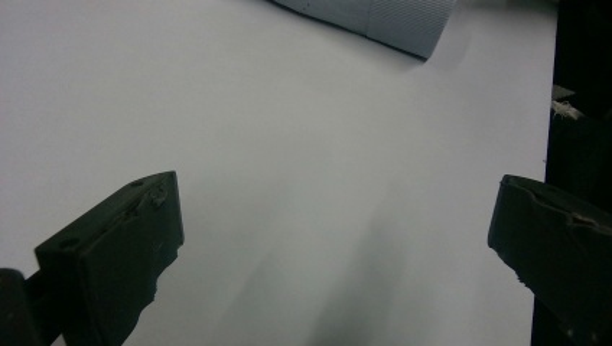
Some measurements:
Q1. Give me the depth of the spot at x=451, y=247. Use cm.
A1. Maybe 16 centimeters.

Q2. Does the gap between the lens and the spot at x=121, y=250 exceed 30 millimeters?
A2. yes

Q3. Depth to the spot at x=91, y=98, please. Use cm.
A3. Looks like 18 centimeters.

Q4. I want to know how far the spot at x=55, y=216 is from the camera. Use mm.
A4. Roughly 135 millimeters.

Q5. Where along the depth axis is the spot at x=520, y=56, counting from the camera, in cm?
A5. The camera is 28 centimeters from the spot at x=520, y=56.

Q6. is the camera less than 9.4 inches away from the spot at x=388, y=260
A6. yes

